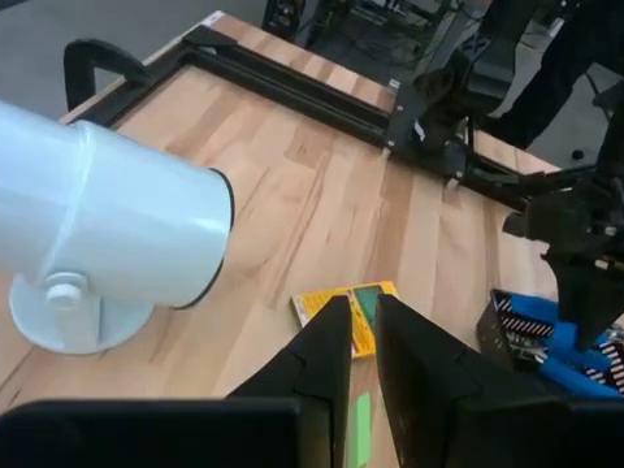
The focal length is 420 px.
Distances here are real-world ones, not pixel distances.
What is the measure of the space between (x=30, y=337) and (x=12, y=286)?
0.151 ft

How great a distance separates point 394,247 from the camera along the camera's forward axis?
492 millimetres

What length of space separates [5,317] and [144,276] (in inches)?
5.67

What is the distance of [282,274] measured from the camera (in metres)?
0.419

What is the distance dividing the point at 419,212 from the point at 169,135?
0.323 m

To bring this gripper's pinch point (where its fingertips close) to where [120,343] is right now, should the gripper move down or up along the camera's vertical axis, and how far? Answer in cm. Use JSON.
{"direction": "down", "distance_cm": 6.5}

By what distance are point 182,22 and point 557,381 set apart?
255.6 cm

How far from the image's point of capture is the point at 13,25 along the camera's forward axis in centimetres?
190.5

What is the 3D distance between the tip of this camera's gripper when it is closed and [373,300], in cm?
31.7

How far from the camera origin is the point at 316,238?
46.4cm

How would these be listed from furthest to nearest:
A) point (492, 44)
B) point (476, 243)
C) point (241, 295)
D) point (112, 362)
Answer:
point (476, 243) > point (492, 44) > point (241, 295) > point (112, 362)

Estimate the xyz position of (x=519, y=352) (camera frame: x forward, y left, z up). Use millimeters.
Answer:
(412, -208, -119)

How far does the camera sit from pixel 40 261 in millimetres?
229

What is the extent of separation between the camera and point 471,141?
25.48 inches

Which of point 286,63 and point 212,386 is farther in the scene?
point 286,63

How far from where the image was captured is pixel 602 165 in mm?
321

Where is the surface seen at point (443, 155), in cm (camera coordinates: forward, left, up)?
(60.4, -19.2, 11.4)

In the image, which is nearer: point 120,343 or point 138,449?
point 138,449

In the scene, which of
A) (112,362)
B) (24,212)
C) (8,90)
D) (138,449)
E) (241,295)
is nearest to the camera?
(138,449)

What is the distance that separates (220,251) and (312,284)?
0.160 m

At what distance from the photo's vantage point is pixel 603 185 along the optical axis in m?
0.315

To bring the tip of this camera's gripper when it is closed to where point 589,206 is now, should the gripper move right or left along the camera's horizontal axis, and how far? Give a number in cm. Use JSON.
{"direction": "right", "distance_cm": 19.1}

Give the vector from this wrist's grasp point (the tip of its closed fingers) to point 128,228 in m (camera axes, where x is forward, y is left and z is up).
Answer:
(0.134, 0.119, 0.024)

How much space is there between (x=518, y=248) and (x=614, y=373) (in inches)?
7.66

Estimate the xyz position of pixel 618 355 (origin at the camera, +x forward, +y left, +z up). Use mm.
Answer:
(419, -317, -126)

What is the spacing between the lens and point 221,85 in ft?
1.964

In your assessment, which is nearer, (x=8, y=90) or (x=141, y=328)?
(x=141, y=328)
